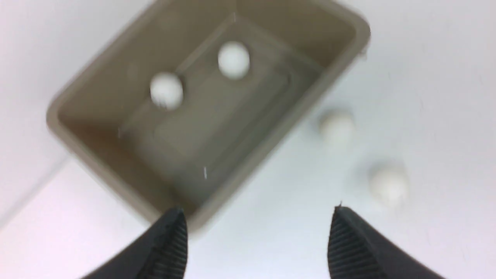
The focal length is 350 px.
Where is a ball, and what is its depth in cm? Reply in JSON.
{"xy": [233, 52], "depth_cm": 43.1}
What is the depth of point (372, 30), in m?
0.46
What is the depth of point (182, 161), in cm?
43.5
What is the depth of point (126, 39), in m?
0.39
